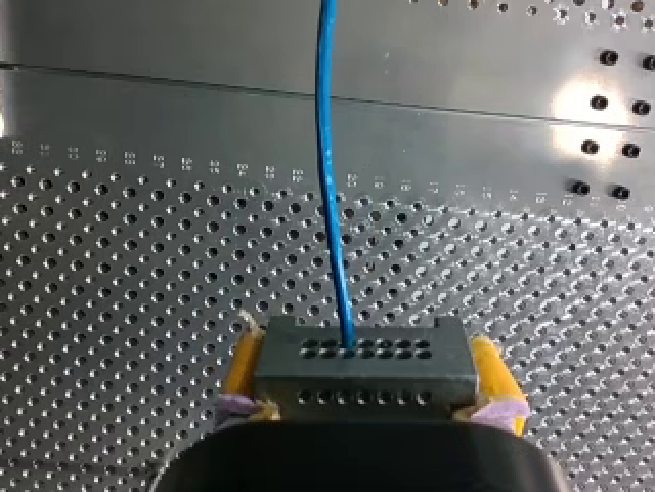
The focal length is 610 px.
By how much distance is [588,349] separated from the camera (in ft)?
1.574

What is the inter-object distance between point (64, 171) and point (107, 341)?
0.136m

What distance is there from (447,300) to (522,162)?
0.117 meters

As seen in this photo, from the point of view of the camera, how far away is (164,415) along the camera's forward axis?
51.1 centimetres

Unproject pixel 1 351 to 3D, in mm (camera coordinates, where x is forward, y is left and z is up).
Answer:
(500, 257, -83)

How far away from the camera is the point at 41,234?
0.471m

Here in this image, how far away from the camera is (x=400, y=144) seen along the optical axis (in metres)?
0.441

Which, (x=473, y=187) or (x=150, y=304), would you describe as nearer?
(x=473, y=187)

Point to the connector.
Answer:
(363, 370)

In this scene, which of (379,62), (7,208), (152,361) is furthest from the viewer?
(152,361)

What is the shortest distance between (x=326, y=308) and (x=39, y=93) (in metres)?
0.253

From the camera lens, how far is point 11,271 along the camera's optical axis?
1.586 feet

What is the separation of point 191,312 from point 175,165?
0.376ft

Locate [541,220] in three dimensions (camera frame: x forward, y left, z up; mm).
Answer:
(452, -159, 19)

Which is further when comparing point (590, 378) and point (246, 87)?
point (590, 378)

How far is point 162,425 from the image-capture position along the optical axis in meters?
0.514

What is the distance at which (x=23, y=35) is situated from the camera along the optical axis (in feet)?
1.417

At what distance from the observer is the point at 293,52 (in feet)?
1.399
